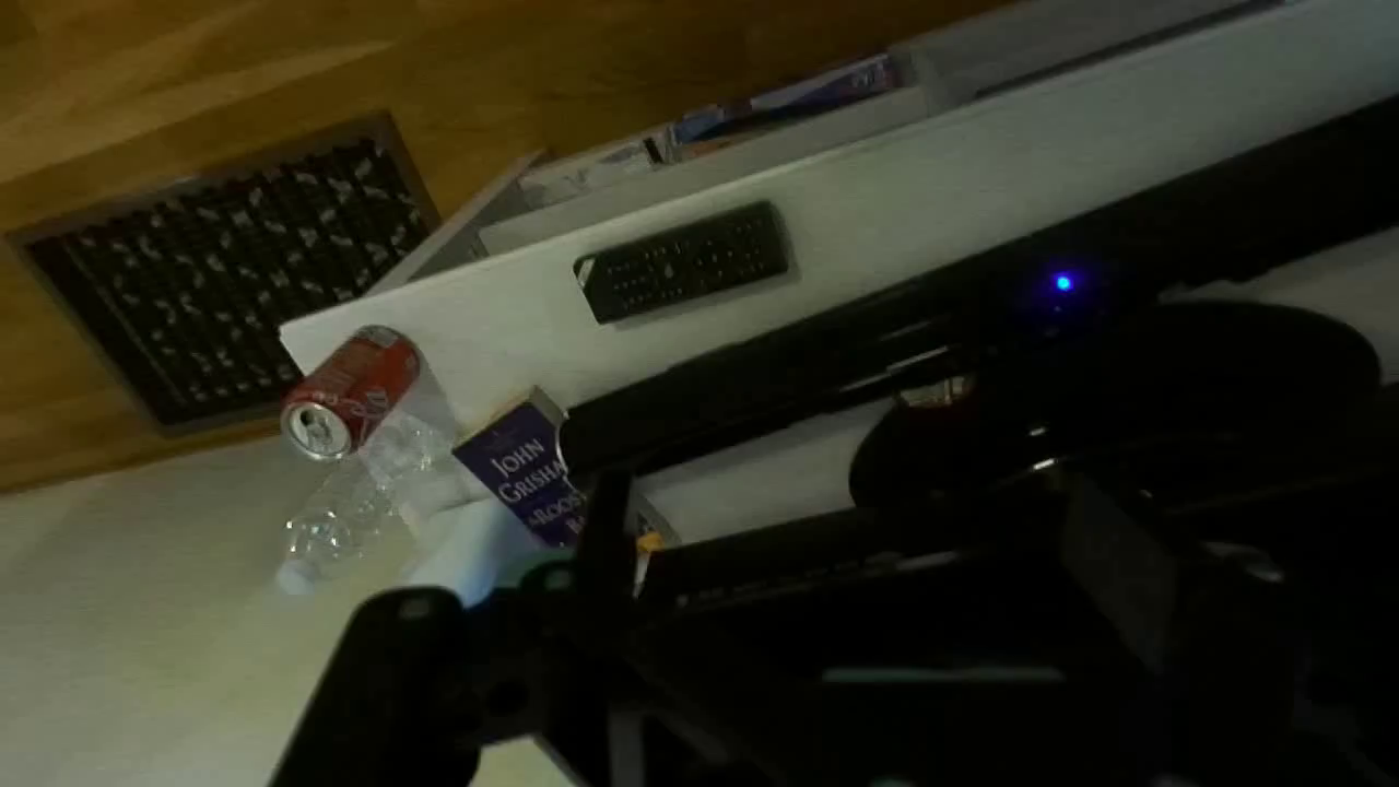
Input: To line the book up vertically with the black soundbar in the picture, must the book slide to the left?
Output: no
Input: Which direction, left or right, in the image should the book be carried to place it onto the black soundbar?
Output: right
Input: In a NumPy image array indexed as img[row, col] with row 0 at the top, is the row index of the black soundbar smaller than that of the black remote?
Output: no
